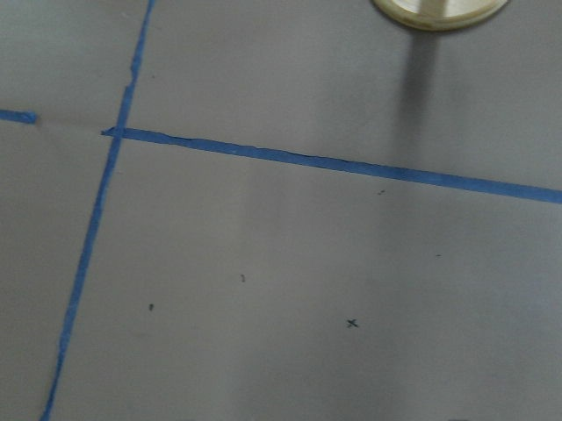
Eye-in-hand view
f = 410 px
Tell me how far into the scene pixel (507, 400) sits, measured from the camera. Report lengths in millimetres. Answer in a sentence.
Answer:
The range from the camera to pixel (507, 400) is 292 millimetres.
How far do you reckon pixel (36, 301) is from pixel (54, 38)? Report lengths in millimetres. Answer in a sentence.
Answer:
Pixel (36, 301) and pixel (54, 38) sit about 259 millimetres from each other.
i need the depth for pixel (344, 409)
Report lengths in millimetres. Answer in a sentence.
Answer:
The z-distance from the camera to pixel (344, 409) is 308 millimetres.
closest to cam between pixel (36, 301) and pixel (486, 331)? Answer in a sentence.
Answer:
In the comparison between pixel (36, 301) and pixel (486, 331), the closer to the camera is pixel (486, 331).
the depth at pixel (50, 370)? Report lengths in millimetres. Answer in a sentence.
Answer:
In camera coordinates, pixel (50, 370) has a depth of 350 millimetres.
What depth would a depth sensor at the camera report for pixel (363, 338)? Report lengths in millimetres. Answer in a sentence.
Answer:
In this image, the depth of pixel (363, 338) is roughly 315 millimetres.
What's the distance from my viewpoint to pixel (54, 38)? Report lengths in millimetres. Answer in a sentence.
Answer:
In this image, the depth of pixel (54, 38) is roughly 408 millimetres.
